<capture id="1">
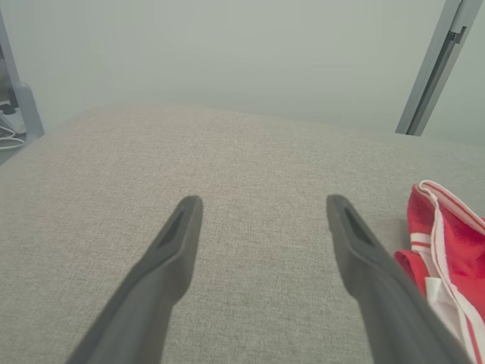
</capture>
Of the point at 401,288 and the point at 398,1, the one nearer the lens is the point at 401,288.
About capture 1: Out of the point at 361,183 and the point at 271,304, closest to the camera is the point at 271,304.
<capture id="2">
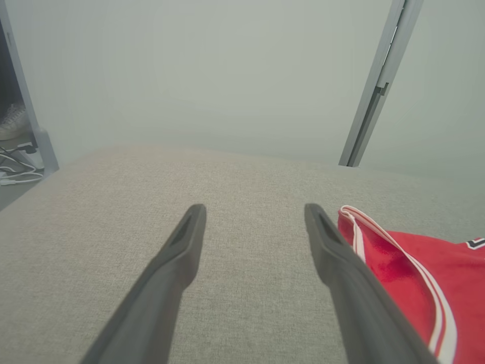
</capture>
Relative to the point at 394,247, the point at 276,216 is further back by 0.07m.
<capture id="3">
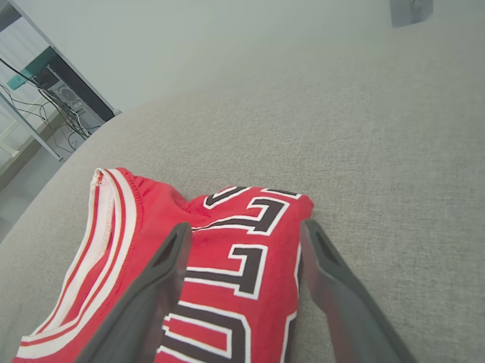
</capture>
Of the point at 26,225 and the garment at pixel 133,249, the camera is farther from the point at 26,225.
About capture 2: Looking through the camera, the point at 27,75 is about 0.75m away.
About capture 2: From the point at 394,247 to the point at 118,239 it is 0.28m.
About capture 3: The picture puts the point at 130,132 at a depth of 0.44m.
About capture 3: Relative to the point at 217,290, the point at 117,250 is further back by 0.08m.
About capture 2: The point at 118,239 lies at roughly 0.26m from the camera.
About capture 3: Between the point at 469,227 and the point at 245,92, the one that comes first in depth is the point at 469,227.
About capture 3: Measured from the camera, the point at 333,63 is 0.28m away.
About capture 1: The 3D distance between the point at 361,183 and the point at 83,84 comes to 0.76m.
